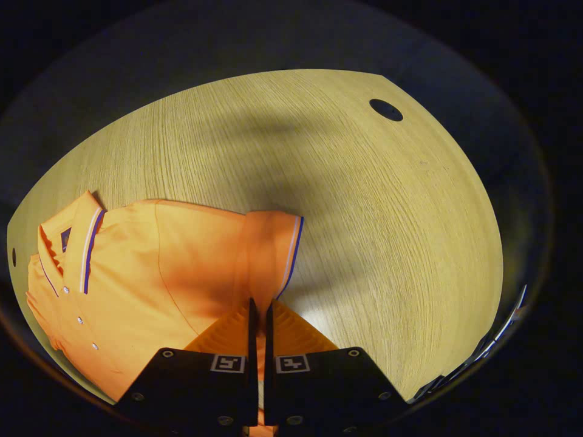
> What is the depth value of the wooden table at x=293, y=152?
18 cm.
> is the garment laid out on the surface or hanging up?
laid out on the surface
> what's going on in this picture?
a gripper with black and orange jaws is at the sleeve of an orange polo shirt lying on a wood-grain table.
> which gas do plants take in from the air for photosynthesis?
carbon dioxide
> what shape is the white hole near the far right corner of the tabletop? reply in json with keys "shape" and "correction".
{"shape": "oval", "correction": "the hole is black, not white"}
> whether the point at x=345, y=170 is farther from the viewer than the point at x=297, y=264
Yep.
